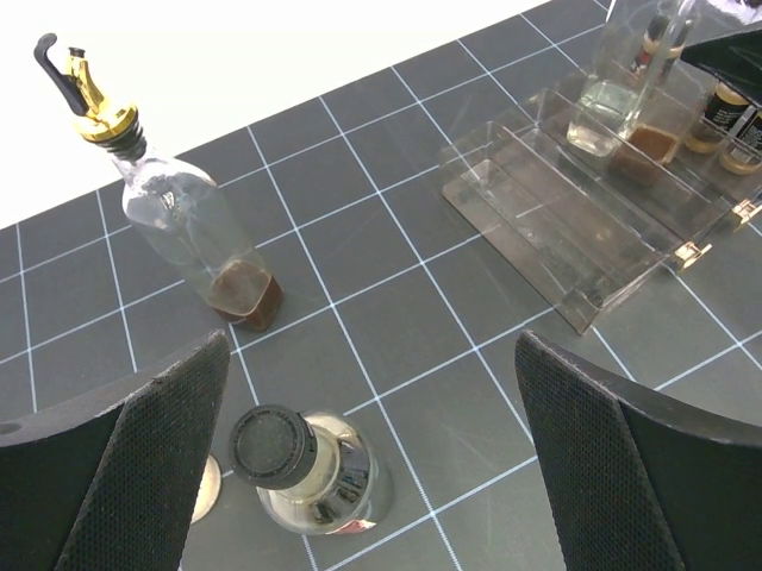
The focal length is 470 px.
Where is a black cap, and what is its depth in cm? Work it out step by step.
Location: (274, 443)
Endpoints: (230, 447), (316, 447)
Size in the image = 316 - 230 = 86 px
True size: about 3.3 cm
Distance = focal length * true size / size in the image = 470 * 3.3 / 86 = 18.0 cm
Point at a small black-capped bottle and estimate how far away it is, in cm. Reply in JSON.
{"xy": [322, 481], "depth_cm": 21.3}
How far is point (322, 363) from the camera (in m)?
0.454
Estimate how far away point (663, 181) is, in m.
0.460
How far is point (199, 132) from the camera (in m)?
0.609
